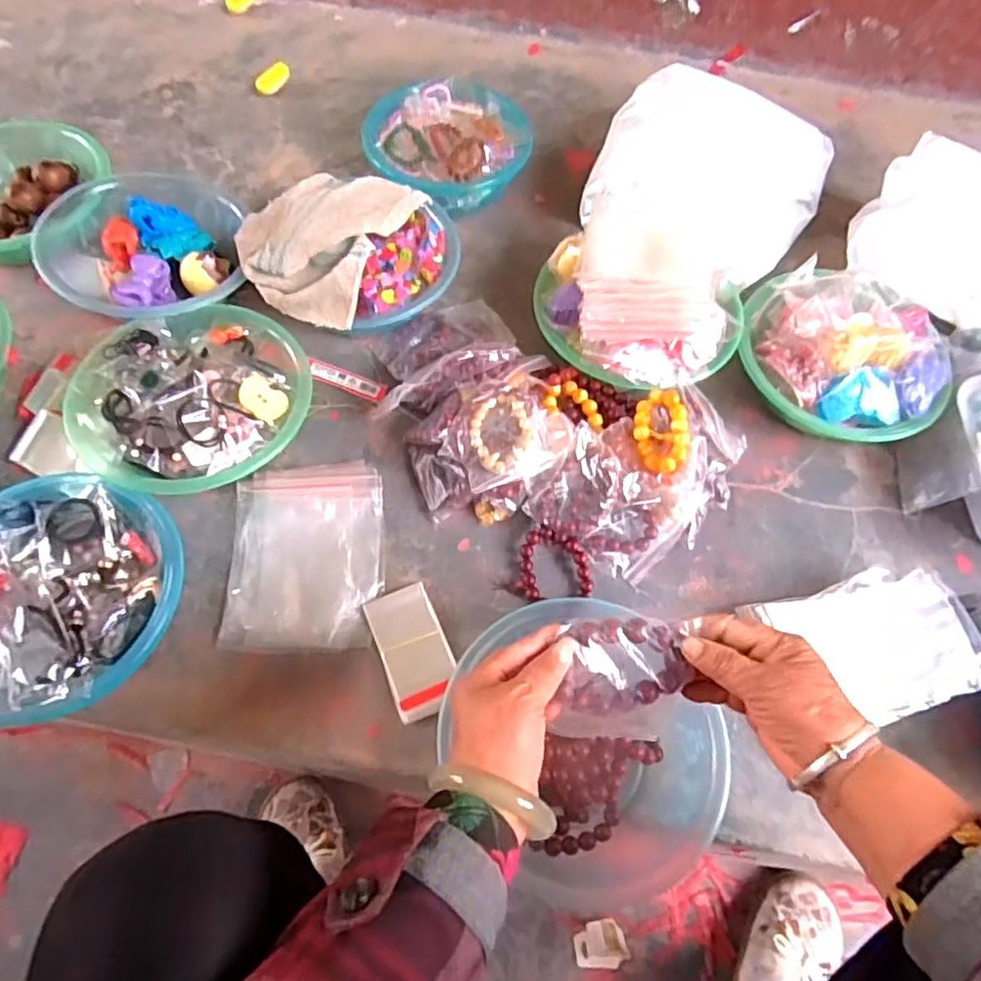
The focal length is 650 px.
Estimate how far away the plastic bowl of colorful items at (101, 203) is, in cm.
77.6
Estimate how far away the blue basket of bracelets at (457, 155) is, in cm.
91.8
